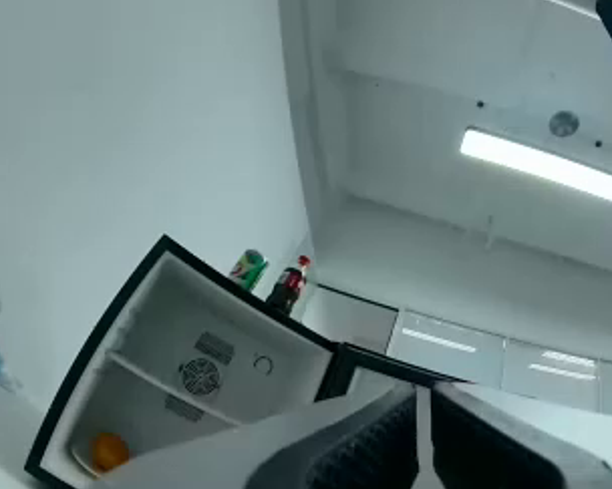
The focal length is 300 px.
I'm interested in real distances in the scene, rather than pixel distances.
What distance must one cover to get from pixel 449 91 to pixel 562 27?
92.1cm

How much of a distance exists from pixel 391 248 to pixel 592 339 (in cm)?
236.0

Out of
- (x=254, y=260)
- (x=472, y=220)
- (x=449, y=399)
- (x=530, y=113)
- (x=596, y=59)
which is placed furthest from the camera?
(x=472, y=220)

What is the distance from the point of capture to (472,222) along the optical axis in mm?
2812

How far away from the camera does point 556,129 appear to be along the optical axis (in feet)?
4.363

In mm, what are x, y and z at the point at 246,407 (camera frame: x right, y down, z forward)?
(-158, 383, 716)

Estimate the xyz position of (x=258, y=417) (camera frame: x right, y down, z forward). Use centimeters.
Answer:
(-13.3, 41.2, 71.7)

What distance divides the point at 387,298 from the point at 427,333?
0.515 m

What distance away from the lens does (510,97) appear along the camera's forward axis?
1.670 metres

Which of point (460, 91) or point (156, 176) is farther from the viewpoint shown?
point (460, 91)

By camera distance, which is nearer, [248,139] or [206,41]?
[206,41]

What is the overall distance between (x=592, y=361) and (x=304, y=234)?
10.212ft

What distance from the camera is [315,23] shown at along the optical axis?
5.911 ft

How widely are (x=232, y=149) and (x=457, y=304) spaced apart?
239.3cm

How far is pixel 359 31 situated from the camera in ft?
6.321

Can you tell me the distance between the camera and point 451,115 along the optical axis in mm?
2071

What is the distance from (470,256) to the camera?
9.400 feet

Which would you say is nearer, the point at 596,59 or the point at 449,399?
the point at 449,399

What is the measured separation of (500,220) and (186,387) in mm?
2949

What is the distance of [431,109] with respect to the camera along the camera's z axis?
2.131m

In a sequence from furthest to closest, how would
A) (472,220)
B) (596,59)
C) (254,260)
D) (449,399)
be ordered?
1. (472,220)
2. (596,59)
3. (254,260)
4. (449,399)

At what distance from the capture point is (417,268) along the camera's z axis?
9.676 feet

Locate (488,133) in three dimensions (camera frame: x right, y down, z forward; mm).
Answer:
(1064, -685, 1530)
